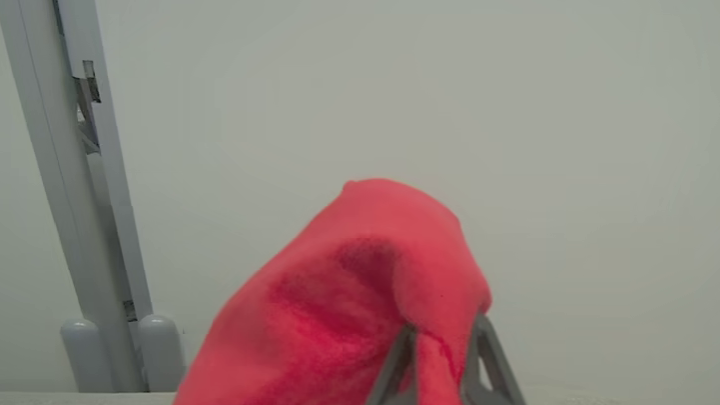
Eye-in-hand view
**Question:** Looking at this photo, what's the depth of pixel x=84, y=299?
**Answer:** Approximately 54.0 cm

**Question:** Say the depth of pixel x=144, y=84.
**Answer:** Approximately 45.7 cm

**Question:** Less than 20 cm between the lens and pixel x=111, y=6?
**Answer:** No

**Question:** I want to know how far pixel x=90, y=218 is from the camera.
**Answer:** Approximately 50.8 cm

**Question:** Is it pixel x=508, y=318 or pixel x=382, y=80 that's closer to the camera?
**Answer:** Pixel x=382, y=80

